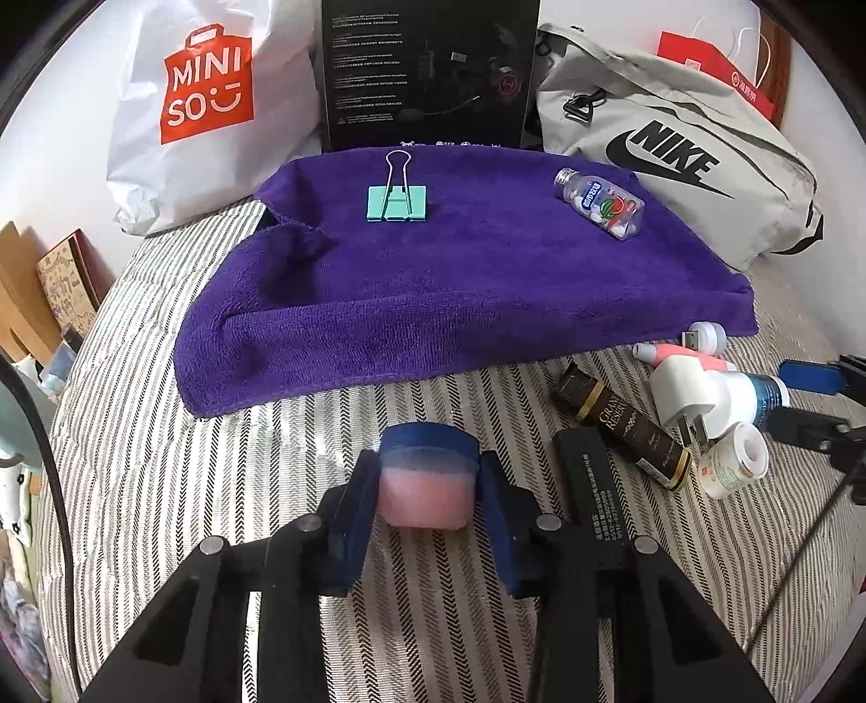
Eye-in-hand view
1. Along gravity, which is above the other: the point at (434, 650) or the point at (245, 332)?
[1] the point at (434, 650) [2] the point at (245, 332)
[2] the point at (245, 332)
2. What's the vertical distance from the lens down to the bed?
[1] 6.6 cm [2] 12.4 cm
[2] 12.4 cm
